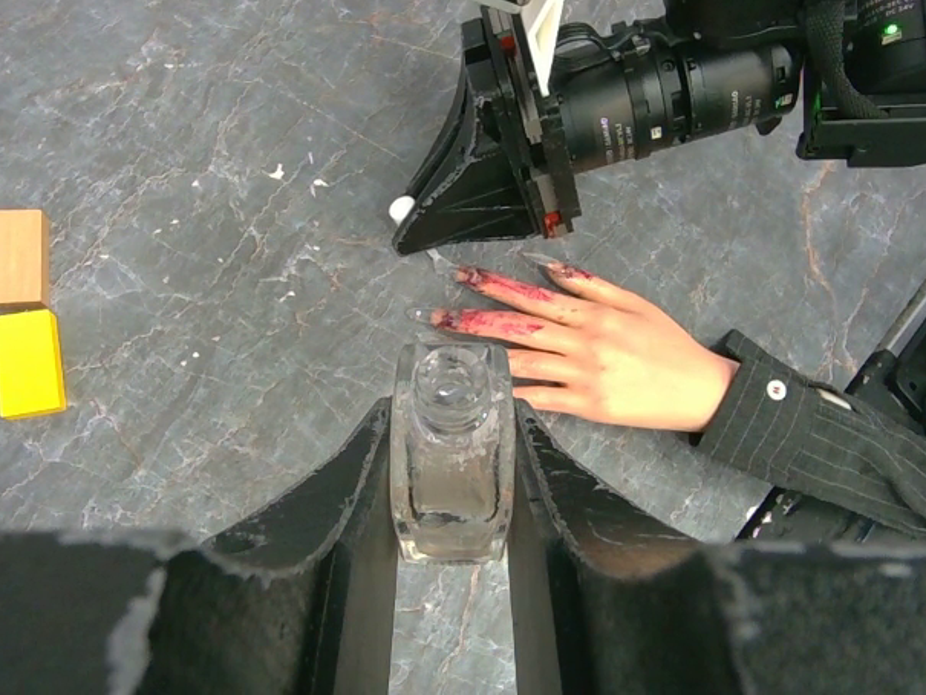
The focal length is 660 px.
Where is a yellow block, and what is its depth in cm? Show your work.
Position in the image: (26, 342)
Edges: (21, 313), (33, 415)
Size in pixels = √((33 - 21)² + (415 - 313)²) = 103 px
Real size ≈ 5.0 cm
Depth = focal length · real size / size in pixels = 660 · 5.0 / 103 = 32.0 cm
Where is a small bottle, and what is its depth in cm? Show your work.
Position in the image: (450, 411)
Edges: (453, 343), (453, 562)
Size in pixels = 562 - 343 = 219 px
Real size ≈ 4.0 cm
Depth = focal length · real size / size in pixels = 660 · 4.0 / 219 = 12.1 cm
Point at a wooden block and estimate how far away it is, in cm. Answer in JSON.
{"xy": [17, 244], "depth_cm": 32.9}
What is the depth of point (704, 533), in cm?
40.1
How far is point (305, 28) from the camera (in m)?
0.423
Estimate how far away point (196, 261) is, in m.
0.364
